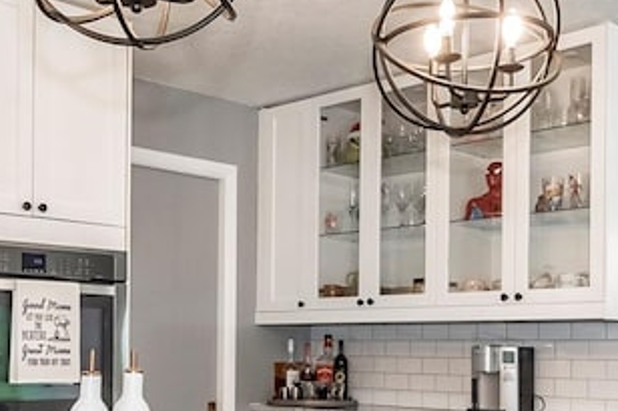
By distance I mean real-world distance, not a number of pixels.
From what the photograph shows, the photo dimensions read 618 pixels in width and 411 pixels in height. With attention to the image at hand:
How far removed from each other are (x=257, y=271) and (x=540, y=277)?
5.42 ft

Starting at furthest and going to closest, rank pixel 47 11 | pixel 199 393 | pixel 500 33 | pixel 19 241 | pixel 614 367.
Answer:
pixel 199 393 → pixel 614 367 → pixel 19 241 → pixel 500 33 → pixel 47 11

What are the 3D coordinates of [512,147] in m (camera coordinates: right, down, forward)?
(0.82, -0.23, 4.29)

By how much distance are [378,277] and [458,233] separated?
48cm

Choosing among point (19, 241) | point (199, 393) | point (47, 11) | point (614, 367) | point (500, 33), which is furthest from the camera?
point (199, 393)

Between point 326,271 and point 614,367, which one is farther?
point 326,271

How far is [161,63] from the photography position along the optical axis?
4555 millimetres

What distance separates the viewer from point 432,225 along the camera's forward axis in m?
4.57

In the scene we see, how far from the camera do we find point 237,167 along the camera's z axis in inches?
207

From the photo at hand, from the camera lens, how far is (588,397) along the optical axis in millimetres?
4279

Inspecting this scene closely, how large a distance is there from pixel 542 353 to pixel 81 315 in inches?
79.2

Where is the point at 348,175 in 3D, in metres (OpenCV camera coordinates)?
(0.19, -0.14, 5.04)

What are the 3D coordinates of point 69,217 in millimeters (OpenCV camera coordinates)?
(-835, 42, 3636)

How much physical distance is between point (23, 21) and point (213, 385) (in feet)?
7.16

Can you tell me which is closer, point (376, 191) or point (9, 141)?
point (9, 141)

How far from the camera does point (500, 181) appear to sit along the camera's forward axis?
436 cm

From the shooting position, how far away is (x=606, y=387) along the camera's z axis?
13.8 ft

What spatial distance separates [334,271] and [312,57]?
3.60 feet

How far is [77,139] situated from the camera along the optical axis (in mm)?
3684

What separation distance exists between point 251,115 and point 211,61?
2.81ft

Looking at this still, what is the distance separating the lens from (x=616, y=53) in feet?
13.1

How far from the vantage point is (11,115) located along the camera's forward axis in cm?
350

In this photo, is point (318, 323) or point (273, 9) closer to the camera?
point (273, 9)
